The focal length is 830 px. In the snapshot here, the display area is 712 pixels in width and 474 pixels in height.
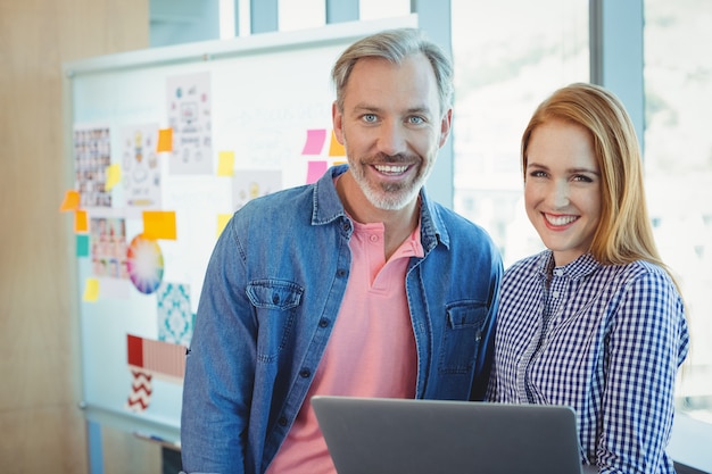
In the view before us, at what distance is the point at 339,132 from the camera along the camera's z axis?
1869 millimetres

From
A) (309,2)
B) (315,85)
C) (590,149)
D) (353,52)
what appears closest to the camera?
(590,149)

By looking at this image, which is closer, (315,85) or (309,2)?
(315,85)

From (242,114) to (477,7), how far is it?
1005mm

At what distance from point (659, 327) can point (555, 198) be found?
302 mm

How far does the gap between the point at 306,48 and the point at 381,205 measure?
117 cm

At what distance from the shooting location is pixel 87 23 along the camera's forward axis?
12.5 ft

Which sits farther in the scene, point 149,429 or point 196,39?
point 196,39

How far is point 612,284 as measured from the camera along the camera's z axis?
1458 mm

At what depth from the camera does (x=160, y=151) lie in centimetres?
326

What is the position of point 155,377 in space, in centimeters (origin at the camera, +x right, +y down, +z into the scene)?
(-82, 57, 337)

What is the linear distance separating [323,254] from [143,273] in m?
1.74

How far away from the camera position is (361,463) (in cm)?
135

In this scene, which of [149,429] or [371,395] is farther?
[149,429]

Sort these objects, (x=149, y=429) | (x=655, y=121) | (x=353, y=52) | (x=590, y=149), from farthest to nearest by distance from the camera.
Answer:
(x=149, y=429), (x=655, y=121), (x=353, y=52), (x=590, y=149)

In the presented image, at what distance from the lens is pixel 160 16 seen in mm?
5266

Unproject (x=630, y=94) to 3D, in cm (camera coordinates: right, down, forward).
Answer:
(76, -39, 230)

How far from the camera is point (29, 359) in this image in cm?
382

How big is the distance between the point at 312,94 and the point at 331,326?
1217 millimetres

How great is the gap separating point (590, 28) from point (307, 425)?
4.43 ft

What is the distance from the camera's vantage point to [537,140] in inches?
62.1

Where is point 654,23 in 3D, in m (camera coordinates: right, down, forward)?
(0.83, -0.59, 2.29)

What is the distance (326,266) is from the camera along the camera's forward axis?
5.95 feet
